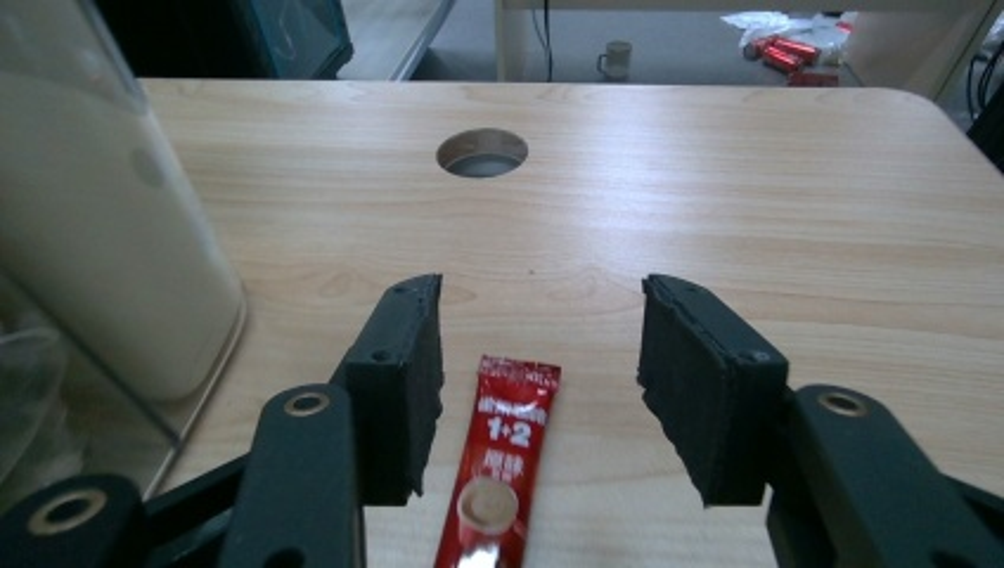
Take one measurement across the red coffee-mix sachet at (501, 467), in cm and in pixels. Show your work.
Actual size: about 2.1 cm
Edge pixels: (462, 459), (534, 474)
Size in pixels = sqrt((534 - 462)^2 + (474 - 459)^2) = 74 px
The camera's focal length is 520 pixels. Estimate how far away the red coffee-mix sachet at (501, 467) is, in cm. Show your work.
Depth = focal length * actual size / size in pixels = 520 * 2.1 / 74 = 14.8 cm
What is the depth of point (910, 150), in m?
0.259
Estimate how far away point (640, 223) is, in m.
0.232
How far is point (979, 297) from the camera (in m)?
0.192
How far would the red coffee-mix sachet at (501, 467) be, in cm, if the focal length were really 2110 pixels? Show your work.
Depth = focal length * actual size / size in pixels = 2110 * 2.1 / 74 = 59.9 cm
